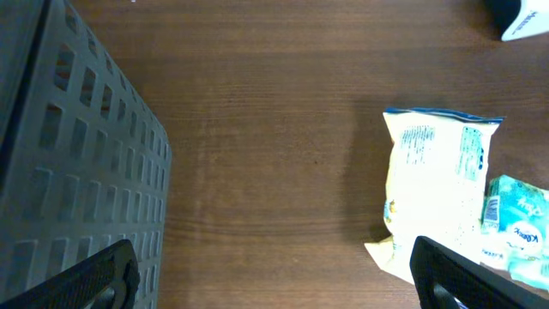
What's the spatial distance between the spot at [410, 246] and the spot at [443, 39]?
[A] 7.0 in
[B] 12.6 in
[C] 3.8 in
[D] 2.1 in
B
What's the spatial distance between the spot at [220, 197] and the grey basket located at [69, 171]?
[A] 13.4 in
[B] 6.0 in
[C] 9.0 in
C
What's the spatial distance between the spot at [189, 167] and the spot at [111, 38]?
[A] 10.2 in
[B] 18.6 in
A
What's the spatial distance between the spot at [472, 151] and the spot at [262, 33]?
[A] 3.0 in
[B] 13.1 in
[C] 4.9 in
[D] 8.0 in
B
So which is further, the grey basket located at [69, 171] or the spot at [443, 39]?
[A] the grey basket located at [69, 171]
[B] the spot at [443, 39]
B
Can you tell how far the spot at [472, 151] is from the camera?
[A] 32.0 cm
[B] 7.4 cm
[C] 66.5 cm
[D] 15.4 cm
A
